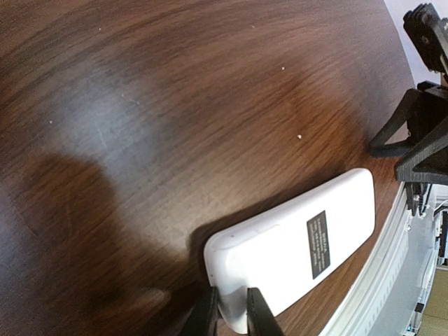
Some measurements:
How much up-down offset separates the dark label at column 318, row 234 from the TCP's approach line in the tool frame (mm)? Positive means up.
9
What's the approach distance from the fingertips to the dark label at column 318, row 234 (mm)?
32
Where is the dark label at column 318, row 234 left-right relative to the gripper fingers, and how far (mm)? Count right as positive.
46
